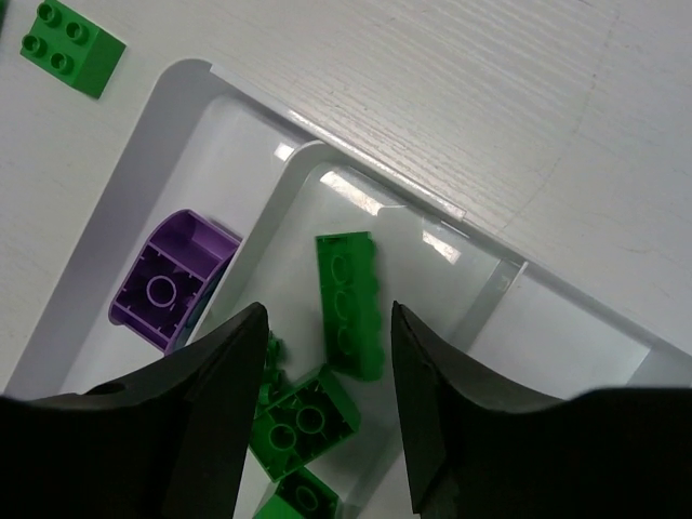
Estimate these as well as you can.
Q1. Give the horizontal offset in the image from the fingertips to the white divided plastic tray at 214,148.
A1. 0.060 m left

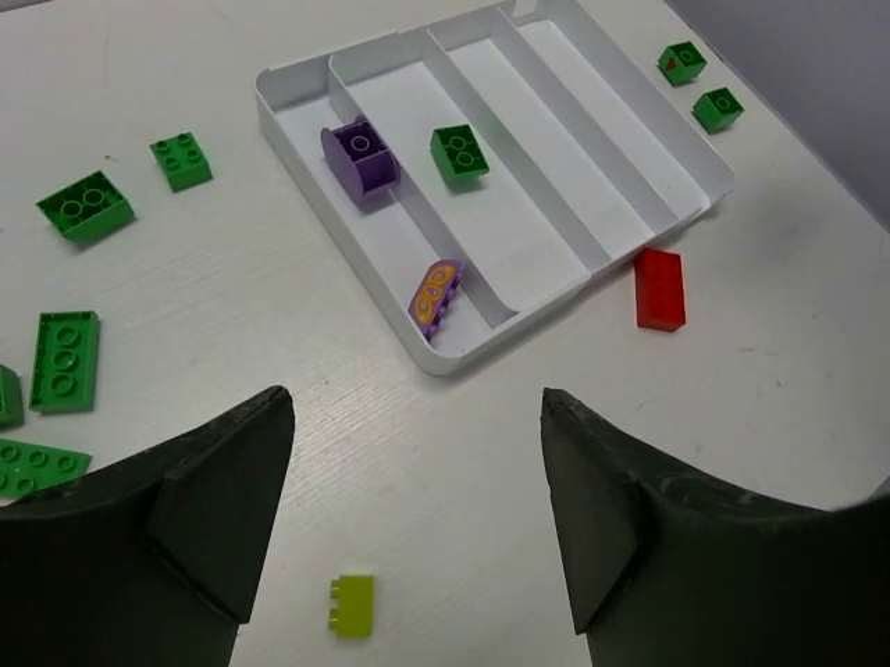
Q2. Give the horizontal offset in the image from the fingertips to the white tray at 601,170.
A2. 0.153 m right

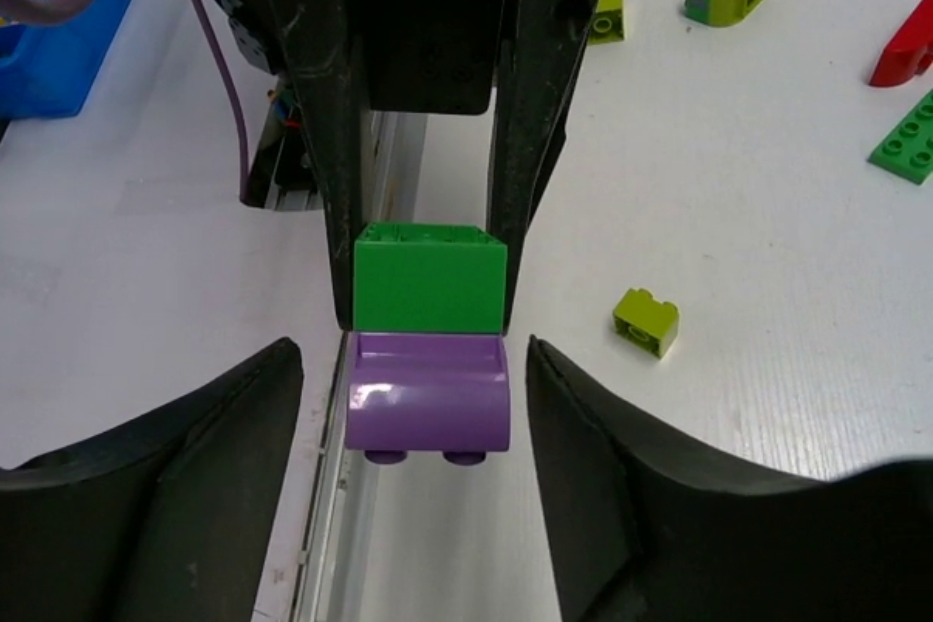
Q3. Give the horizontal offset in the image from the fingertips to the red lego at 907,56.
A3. 0.295 m right

